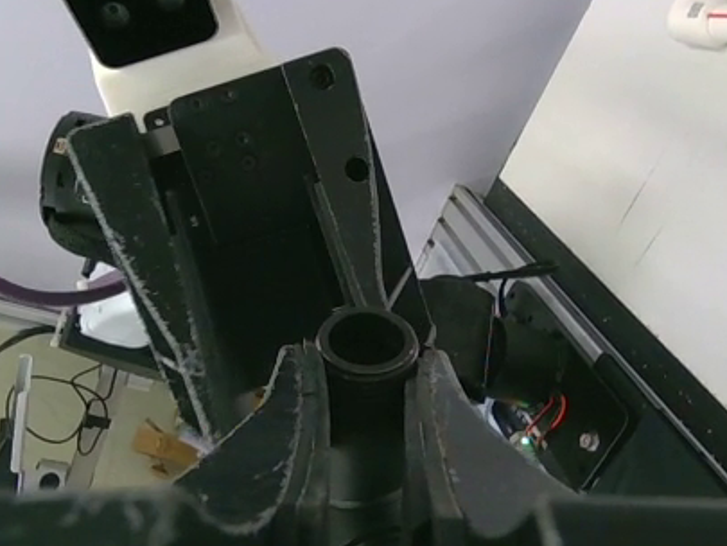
What's the z-distance of pixel (164, 343) from the camera?

About 193 millimeters.

Please report the distance between the lens and pixel (257, 15).

It's roughly 670 millimeters from the lens.

dist pixel (164, 343) to pixel (490, 493)?

Roughly 138 millimeters in a straight line.

What's the camera depth reading for pixel (654, 164)?

Approximately 514 millimeters.

Looking at this photo, is pixel (613, 146) or pixel (350, 148) farther from where the picture was taken?

The farther one is pixel (613, 146).

Taking 240 millimeters as the threshold, is pixel (288, 410) beyond it from the camera?

No.

What's the depth to pixel (490, 493)?

About 73 millimeters.

